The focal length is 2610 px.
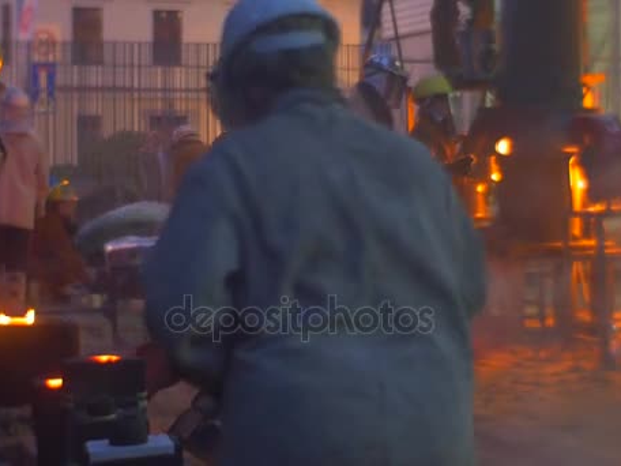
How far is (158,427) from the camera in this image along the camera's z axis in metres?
13.4

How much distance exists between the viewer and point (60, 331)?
11037 mm

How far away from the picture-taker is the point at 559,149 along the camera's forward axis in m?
18.3

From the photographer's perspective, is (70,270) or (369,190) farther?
(70,270)

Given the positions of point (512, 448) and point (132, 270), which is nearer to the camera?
point (512, 448)

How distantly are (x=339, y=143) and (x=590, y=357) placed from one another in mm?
13105

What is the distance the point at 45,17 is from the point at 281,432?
7568 centimetres

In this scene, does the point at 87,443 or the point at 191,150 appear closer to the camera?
the point at 87,443

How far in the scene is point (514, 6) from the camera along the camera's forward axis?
20.0 meters

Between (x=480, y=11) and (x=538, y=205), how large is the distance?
3.31 metres

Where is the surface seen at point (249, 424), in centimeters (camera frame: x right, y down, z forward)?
(-11, 36, 485)

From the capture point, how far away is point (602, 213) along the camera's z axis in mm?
17135

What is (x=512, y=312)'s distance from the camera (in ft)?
68.5

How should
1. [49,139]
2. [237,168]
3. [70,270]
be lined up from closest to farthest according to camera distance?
[237,168]
[70,270]
[49,139]

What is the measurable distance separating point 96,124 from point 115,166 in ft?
24.0

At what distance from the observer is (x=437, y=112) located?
20.0 meters

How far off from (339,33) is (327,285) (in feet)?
2.76

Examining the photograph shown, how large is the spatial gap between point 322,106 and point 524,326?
15.3 metres

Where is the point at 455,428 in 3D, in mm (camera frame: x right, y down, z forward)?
(281, 378, 5042)

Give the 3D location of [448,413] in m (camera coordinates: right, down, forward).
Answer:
(0.26, 0.35, 5.00)

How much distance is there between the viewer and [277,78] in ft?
17.0

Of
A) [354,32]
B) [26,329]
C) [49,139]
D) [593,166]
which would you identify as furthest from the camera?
[354,32]

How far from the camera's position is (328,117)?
202 inches
